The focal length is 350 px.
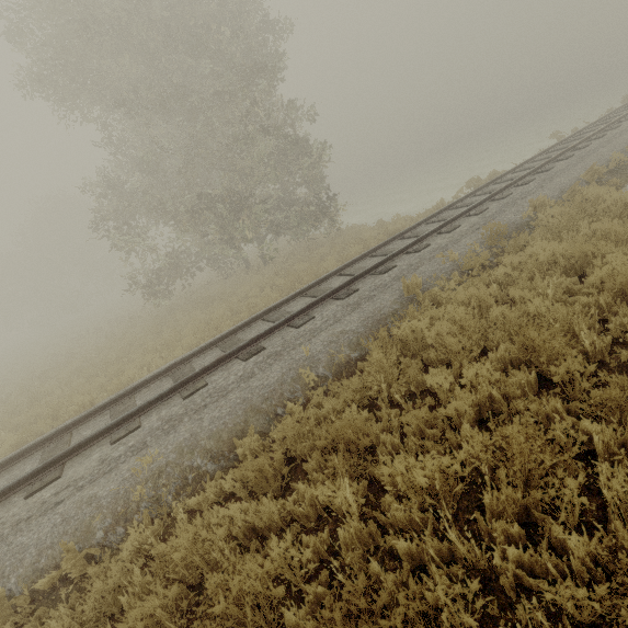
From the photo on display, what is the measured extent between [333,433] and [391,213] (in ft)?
73.2

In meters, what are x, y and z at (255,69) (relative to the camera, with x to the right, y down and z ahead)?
(-2.33, -9.72, 13.67)

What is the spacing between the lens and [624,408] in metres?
3.56

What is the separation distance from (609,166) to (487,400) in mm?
11427

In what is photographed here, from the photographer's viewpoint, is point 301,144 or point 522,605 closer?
point 522,605

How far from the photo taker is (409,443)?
170 inches

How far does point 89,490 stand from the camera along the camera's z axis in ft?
17.8

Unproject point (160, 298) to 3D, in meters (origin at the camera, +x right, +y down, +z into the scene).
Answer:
(-8.25, -0.83, 18.49)

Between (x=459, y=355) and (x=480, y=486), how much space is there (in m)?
2.01

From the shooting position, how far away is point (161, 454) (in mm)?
5572

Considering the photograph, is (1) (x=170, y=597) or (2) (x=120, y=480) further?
(2) (x=120, y=480)

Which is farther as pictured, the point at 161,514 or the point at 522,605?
the point at 161,514

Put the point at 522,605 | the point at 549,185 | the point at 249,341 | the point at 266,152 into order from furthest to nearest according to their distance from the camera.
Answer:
the point at 266,152 → the point at 549,185 → the point at 249,341 → the point at 522,605

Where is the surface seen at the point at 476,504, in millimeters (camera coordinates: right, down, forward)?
(1575, 1859, 3520)

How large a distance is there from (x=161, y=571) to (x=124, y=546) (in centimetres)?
95

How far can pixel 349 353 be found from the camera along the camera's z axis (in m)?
6.61

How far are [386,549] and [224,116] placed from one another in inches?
621

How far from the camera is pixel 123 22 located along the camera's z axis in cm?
1351

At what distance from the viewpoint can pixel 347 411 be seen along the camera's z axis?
4.70 meters

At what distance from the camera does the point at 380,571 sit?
122 inches

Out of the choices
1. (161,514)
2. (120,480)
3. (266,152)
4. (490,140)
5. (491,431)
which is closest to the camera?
(491,431)

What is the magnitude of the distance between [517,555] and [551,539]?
282 mm

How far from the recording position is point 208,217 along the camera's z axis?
15.4m
